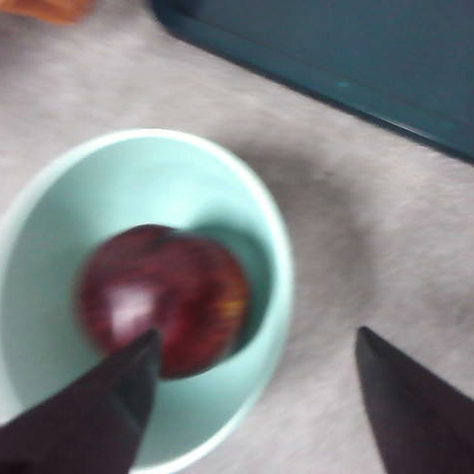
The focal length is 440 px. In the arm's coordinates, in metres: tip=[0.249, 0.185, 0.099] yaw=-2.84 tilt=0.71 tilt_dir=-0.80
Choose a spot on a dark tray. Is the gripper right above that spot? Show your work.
Dark tray: pixel (463, 74)
Where the gripper would land: (285, 344)
Gap right in the picture: about 0.066 m
Gap up in the picture: about 0.111 m
Picture right, in the arm's axes = (cos(yaw), sin(yaw)) = (cos(-2.84), sin(-2.84)) = (-0.955, -0.297)
Picture up, in the arm's axes = (-sin(yaw), cos(yaw)) = (0.297, -0.955)
Move = gap right * picture right + gap up * picture up = 0.066 * (-0.955, -0.297) + 0.111 * (0.297, -0.955) = (-0.030, -0.126) m
Target = tip + move = (0.249, 0.185) + (-0.030, -0.126) = (0.219, 0.059) m
Distance to move = sqrt((-0.030)^2 + (-0.126)^2) = 0.130 m
Lined up (within 0.02 m)? 0.130 >= 0.02, so no
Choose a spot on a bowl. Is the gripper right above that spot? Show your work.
Bowl: pixel (123, 180)
Where the gripper would land: (285, 344)
Gap right in the picture: about -0.073 m
Gap up in the picture: about 0.068 m
Picture right, in the arm's axes = (cos(yaw), sin(yaw)) = (cos(-2.84), sin(-2.84)) = (-0.955, -0.297)
Picture up, in the arm's axes = (-sin(yaw), cos(yaw)) = (0.297, -0.955)
Move = gap right * picture right + gap up * picture up = -0.073 * (-0.955, -0.297) + 0.068 * (0.297, -0.955) = (0.090, -0.043) m
Target = tip + move = (0.249, 0.185) + (0.090, -0.043) = (0.339, 0.142) m
Distance to move = sqrt(0.090^2 + (-0.043)^2) = 0.100 m
Lined up (within 0.02 m)? 0.100 >= 0.02, so no
